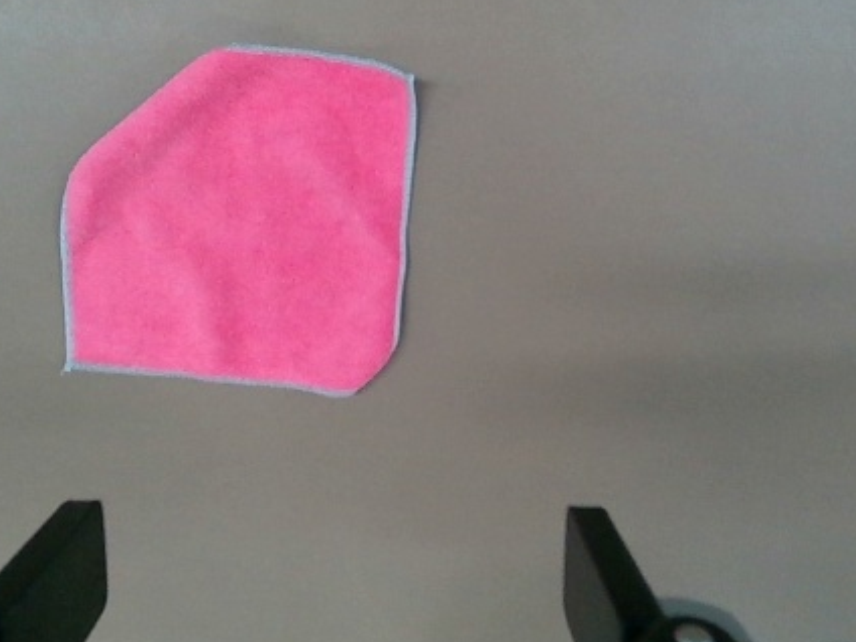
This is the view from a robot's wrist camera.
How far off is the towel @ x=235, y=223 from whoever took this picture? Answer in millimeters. 539 millimeters
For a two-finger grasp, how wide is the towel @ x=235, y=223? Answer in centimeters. 23.8 centimeters
